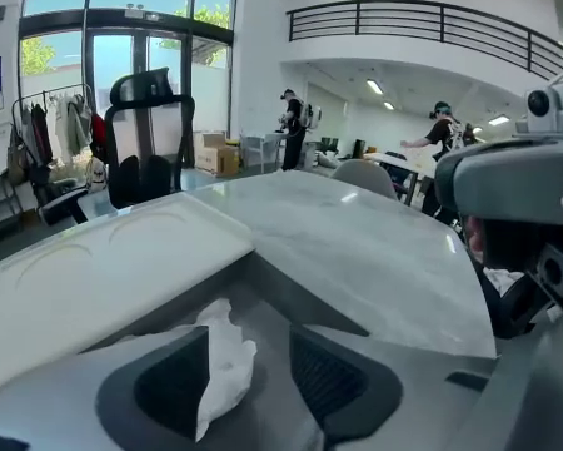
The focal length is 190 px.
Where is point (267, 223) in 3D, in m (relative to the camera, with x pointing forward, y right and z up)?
(0.368, -0.028, 0.004)

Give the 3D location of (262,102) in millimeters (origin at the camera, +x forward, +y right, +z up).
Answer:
(3646, -342, 2630)

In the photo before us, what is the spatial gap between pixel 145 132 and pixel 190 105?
259mm

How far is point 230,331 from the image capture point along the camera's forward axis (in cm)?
13.7

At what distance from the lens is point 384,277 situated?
0.900 feet

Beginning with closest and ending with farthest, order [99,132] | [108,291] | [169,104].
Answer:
[108,291] → [169,104] → [99,132]

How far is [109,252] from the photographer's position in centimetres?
12.7

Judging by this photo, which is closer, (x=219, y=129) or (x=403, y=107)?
(x=219, y=129)

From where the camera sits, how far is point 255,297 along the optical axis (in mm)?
196

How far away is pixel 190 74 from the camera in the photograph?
255.8cm

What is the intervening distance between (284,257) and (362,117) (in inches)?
263.97

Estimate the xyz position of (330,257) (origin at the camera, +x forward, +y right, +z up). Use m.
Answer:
(0.300, 0.080, -0.050)

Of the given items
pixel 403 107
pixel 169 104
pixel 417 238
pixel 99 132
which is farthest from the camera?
pixel 403 107

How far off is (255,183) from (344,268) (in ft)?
1.310

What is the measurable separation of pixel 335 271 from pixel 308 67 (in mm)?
5672

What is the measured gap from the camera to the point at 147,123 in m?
0.698

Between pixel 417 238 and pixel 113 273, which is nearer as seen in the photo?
pixel 113 273

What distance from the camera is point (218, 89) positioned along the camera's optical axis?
10.238 ft

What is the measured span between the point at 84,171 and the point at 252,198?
3113 millimetres

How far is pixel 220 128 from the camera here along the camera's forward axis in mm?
3519

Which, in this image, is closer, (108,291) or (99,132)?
(108,291)

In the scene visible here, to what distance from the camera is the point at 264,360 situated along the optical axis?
0.140 metres

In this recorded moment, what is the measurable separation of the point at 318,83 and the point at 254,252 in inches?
233.56
